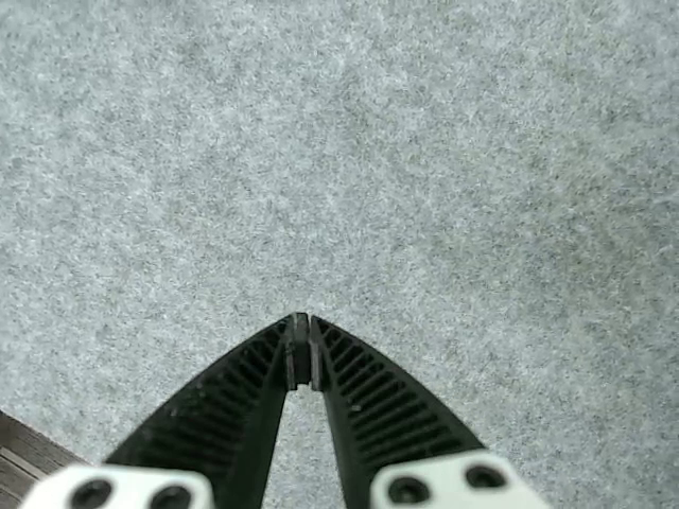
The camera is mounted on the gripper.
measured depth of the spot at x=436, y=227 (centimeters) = 24.3
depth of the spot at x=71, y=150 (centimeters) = 25.3
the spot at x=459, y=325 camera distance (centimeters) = 25.1
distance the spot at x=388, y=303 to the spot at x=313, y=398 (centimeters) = 6.8
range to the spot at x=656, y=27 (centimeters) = 21.6
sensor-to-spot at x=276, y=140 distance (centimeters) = 24.2
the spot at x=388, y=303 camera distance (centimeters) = 25.2
